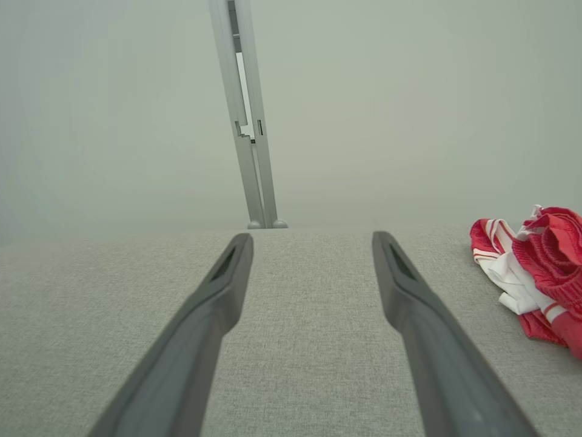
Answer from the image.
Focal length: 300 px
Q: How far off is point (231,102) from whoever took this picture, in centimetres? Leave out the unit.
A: 69.5
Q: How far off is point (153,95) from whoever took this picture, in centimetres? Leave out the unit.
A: 71.0
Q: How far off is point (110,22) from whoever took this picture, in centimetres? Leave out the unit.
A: 65.1
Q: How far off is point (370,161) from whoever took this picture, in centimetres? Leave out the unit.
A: 70.7
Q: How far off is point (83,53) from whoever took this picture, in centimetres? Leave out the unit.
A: 68.8
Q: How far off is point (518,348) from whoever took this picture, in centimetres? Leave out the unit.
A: 24.1
